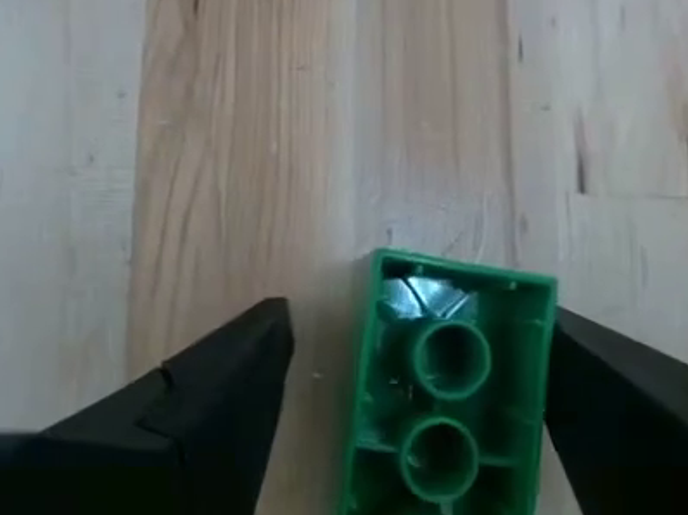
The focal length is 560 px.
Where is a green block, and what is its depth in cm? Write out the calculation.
Pixel: (443, 450)
Edge pixels: (355, 391), (542, 411)
Apparent size = sqrt((542 - 355)**2 + (411 - 391)**2) = 188 px
True size ~ 3.0 cm
Distance = focal length * true size / apparent size = 560 * 3.0 / 188 = 8.9 cm
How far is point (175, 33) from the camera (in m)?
0.099
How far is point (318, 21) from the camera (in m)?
0.103
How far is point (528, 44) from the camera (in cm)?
10.8
